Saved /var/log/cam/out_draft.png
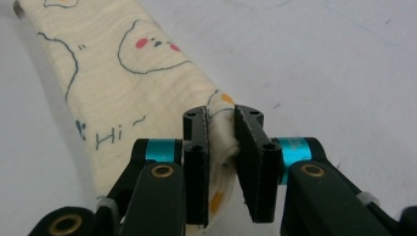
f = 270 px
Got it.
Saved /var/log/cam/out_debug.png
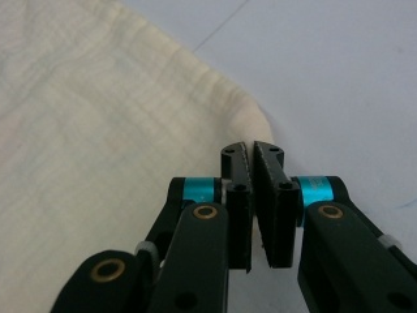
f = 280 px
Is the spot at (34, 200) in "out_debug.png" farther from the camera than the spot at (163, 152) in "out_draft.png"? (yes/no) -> yes
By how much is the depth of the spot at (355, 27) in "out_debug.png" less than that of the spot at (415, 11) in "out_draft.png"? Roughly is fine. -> 0.02 metres
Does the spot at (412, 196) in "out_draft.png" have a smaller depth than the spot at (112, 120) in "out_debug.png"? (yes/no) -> yes
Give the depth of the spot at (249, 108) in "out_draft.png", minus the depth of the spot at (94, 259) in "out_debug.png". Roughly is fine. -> 0.04 metres
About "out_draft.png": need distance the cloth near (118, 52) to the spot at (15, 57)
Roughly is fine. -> 0.11 metres
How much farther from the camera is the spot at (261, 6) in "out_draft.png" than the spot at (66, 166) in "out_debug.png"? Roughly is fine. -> 0.04 metres
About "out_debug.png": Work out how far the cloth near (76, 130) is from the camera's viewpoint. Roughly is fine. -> 0.15 metres
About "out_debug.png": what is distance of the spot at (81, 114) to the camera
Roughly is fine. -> 0.16 metres
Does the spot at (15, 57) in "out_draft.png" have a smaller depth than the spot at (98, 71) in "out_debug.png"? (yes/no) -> no
